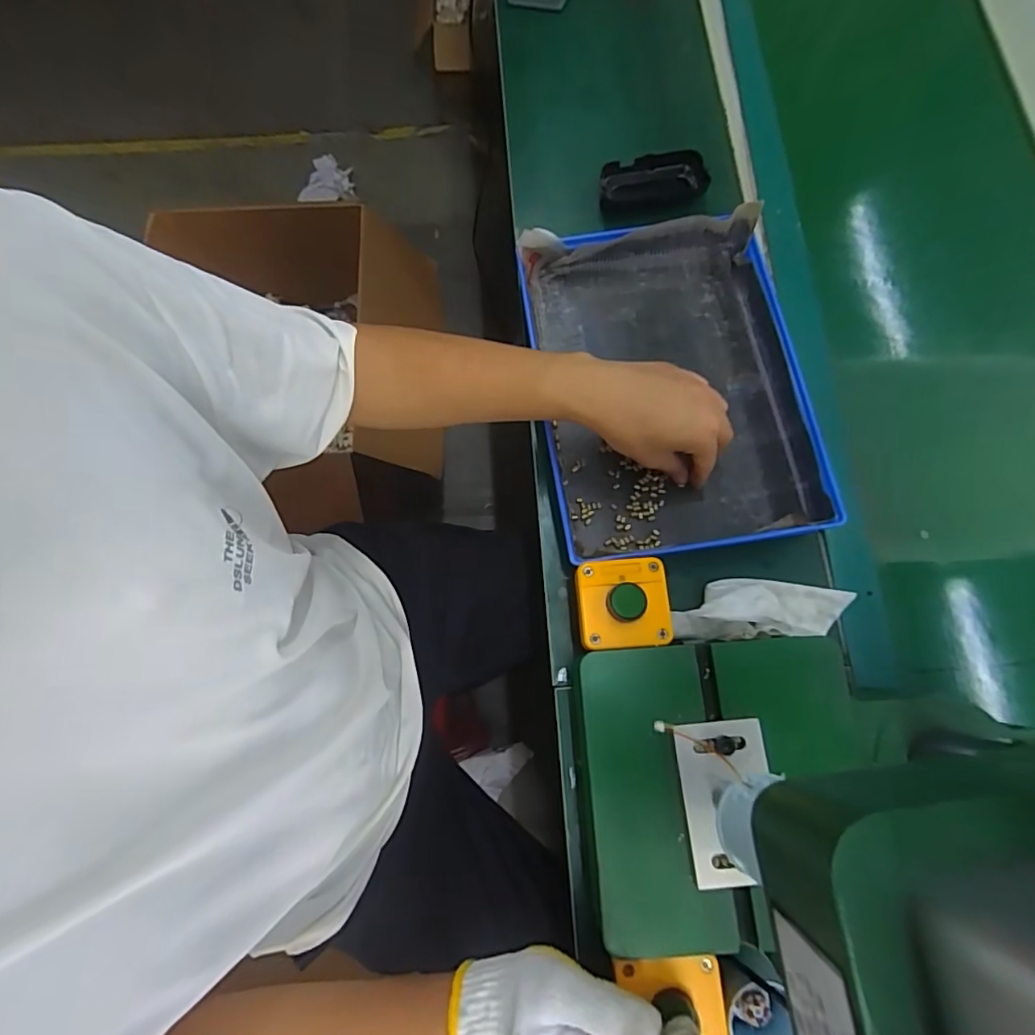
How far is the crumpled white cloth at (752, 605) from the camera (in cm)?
44.4
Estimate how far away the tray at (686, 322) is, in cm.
50.4
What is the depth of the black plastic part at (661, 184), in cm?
56.8
